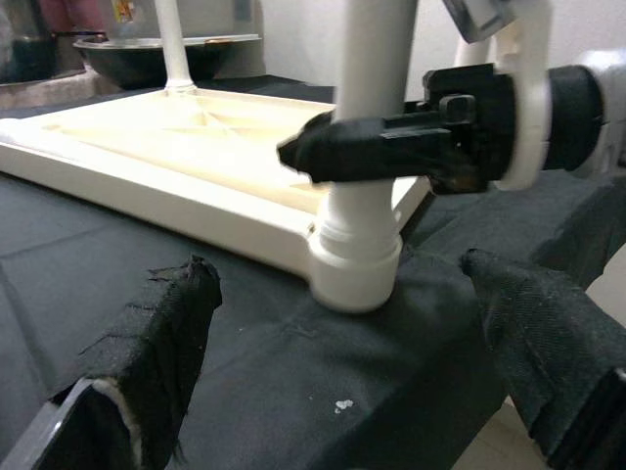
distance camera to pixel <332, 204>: 8 in
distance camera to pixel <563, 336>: 3 in
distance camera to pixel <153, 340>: 3 in
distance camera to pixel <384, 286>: 9 in
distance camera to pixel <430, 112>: 6 in
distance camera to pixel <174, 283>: 3 in
